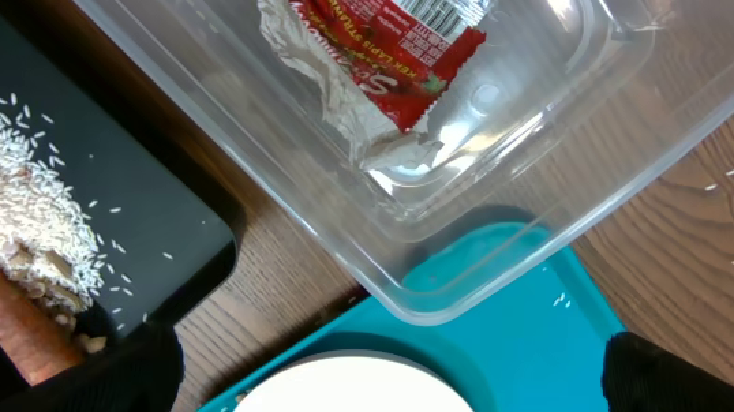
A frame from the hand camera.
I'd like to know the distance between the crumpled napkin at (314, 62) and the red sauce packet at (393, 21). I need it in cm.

5.1cm

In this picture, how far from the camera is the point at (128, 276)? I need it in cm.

29.1cm

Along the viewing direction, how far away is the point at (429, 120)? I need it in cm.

25.3cm

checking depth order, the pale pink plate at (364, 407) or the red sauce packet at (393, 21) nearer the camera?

the red sauce packet

